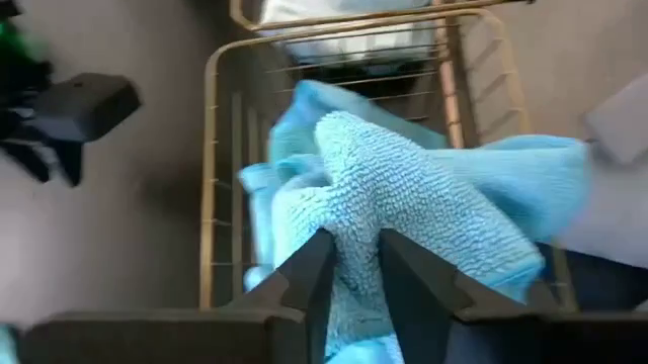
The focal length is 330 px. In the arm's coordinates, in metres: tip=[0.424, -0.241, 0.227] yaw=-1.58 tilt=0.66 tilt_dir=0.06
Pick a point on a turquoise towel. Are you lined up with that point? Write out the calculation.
Turquoise towel: at (425, 192)
Where the gripper would land if lowered vertically: (357, 242)
Error right in the picture ≈ 0.024 m
Error up in the picture ≈ 0.017 m
Picture right, in the arm's axes = (cos(yaw), sin(yaw)) = (cos(-1.58), sin(-1.58)) = (-0.009, -1.000)
Picture up, in the arm's axes = (-sin(yaw), cos(yaw)) = (1.000, -0.009)
Move = error right × picture right + error up × picture up = 0.024 × (-0.009, -1.000) + 0.017 × (1.000, -0.009) = (0.017, -0.024) m
Goal = tip + move = (0.424, -0.241) + (0.017, -0.024) = (0.441, -0.265) m
Length of the move = √(0.017² + (-0.024)²) = 0.029 m
Lined up (within 0.02 m)? 0.029 ≥ 0.02, so no
